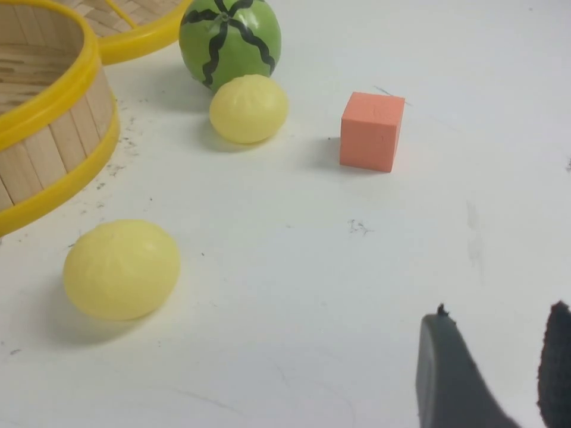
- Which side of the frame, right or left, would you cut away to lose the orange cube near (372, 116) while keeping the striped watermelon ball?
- Right
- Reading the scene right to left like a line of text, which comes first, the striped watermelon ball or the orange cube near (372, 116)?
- The orange cube
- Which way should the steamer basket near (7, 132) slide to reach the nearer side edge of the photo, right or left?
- Left
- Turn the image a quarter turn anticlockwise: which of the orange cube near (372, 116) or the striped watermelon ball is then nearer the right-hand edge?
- The orange cube
